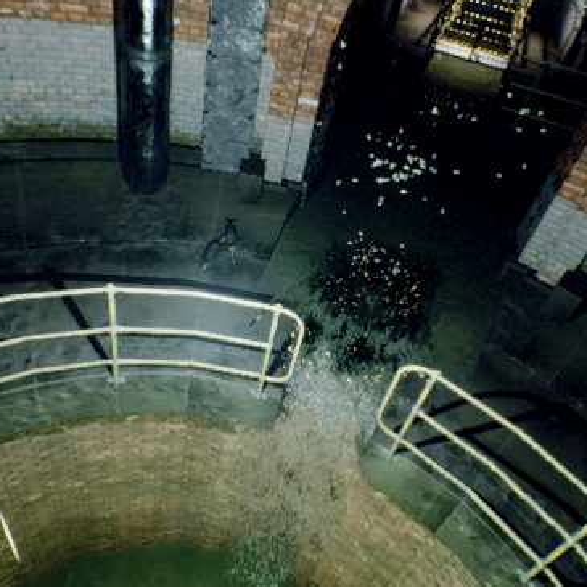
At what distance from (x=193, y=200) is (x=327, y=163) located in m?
2.41

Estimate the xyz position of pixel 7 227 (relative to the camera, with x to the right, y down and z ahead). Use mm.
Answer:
(-3506, -824, 6162)

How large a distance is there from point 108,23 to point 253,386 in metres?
4.60

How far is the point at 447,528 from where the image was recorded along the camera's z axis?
17.0 ft

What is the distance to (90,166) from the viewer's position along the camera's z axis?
6.88 metres

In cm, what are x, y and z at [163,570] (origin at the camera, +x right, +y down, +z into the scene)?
(-239, 498, 977)

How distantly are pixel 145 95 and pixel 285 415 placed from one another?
4110 mm

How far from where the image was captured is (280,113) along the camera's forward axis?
6.77 meters

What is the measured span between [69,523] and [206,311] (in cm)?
425

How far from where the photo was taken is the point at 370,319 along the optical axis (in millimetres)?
6665

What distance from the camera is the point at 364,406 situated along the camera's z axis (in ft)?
19.5

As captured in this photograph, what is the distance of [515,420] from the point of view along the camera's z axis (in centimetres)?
568

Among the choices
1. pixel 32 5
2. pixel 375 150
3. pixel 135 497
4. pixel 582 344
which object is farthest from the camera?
pixel 375 150

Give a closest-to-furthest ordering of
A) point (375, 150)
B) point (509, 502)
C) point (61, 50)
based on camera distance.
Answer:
point (509, 502) → point (61, 50) → point (375, 150)

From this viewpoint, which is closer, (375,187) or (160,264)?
(160,264)

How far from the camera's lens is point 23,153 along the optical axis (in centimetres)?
661

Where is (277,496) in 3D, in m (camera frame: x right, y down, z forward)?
(-0.24, 2.75, 7.33)

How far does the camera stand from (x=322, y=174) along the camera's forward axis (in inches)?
325

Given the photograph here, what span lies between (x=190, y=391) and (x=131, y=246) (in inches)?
84.8

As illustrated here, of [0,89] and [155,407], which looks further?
[0,89]

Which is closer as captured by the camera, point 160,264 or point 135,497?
point 160,264

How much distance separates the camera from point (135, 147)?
21.2 feet

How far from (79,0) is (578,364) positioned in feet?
23.7
